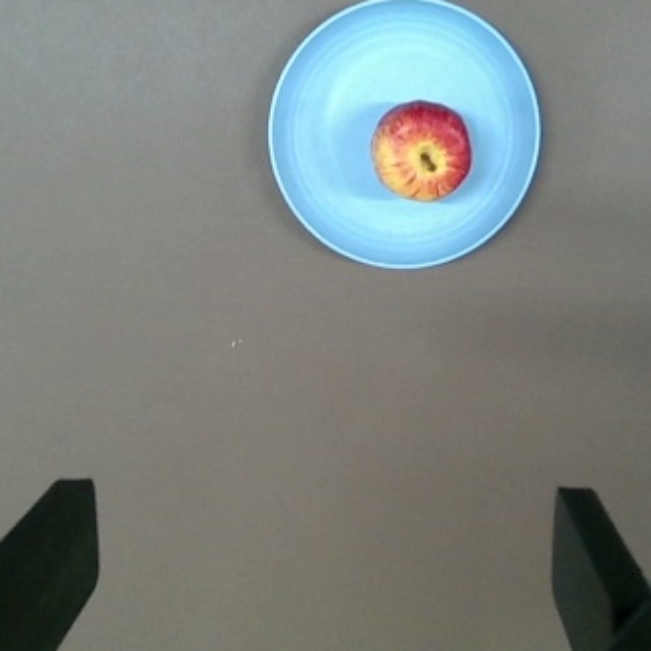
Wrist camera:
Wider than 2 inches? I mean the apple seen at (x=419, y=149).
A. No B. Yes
B. Yes

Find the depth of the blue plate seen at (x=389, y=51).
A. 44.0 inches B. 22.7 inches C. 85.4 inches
B. 22.7 inches

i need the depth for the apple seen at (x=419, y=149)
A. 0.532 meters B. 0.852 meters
A. 0.532 meters

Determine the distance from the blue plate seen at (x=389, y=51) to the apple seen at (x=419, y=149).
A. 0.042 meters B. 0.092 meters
B. 0.092 meters

